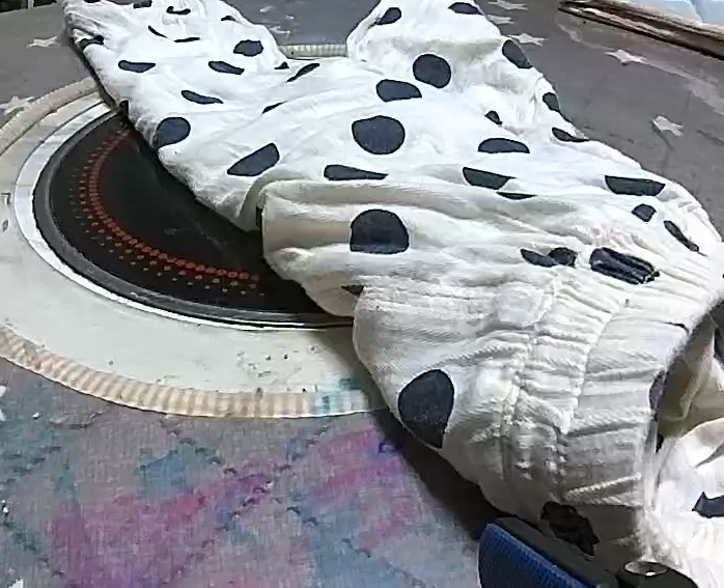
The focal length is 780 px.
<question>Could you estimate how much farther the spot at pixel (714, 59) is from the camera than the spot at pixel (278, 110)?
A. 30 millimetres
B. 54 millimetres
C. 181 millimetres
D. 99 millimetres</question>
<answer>C</answer>
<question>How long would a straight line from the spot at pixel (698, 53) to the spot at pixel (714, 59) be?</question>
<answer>13 millimetres</answer>
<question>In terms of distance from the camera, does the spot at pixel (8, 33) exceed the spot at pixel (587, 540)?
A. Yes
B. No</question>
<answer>A</answer>
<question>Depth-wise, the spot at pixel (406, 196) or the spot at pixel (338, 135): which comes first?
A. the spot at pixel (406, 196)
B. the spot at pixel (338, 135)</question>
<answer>A</answer>
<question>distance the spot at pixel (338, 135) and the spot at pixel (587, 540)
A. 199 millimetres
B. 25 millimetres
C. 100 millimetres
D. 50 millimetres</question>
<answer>A</answer>
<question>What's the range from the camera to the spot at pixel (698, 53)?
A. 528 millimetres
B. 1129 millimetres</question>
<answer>A</answer>
